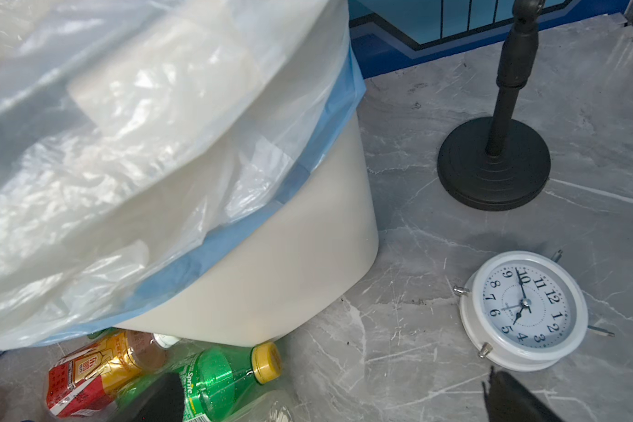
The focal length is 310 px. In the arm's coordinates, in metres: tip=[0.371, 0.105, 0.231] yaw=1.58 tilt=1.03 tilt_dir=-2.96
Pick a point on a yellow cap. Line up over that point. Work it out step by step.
Yellow cap: at (266, 354)
Where the gripper would land: (399, 401)
Gap right in the image ≈ -0.113 m
Gap up in the image ≈ 0.036 m
Image right, in the arm's axes = (cos(yaw), sin(yaw)) = (cos(1.58), sin(1.58)) = (-0.009, 1.000)
Image up, in the arm's axes = (-sin(yaw), cos(yaw)) = (-1.000, -0.009)
Move = gap right · image right + gap up · image up = -0.113 · (-0.009, 1.000) + 0.036 · (-1.000, -0.009) = (-0.035, -0.113) m
Goal = tip + move = (0.371, 0.105) + (-0.035, -0.113) = (0.336, -0.008) m
Distance to move = √((-0.035)² + (-0.113)²) = 0.118 m
Already lined up (within 0.02 m)? 0.118 ≥ 0.02, so no
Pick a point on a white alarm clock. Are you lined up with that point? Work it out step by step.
White alarm clock: at (523, 304)
Where the gripper would land: (399, 401)
Gap right in the image ≈ 0.110 m
Gap up in the image ≈ 0.060 m
Image right, in the arm's axes = (cos(yaw), sin(yaw)) = (cos(1.58), sin(1.58)) = (-0.009, 1.000)
Image up, in the arm's axes = (-sin(yaw), cos(yaw)) = (-1.000, -0.009)
Move = gap right · image right + gap up · image up = 0.110 · (-0.009, 1.000) + 0.060 · (-1.000, -0.009) = (-0.061, 0.109) m
Goal = tip + move = (0.371, 0.105) + (-0.061, 0.109) = (0.310, 0.214) m
Distance to move = √((-0.061)² + 0.109²) = 0.125 m
Lined up (within 0.02 m)? 0.125 ≥ 0.02, so no
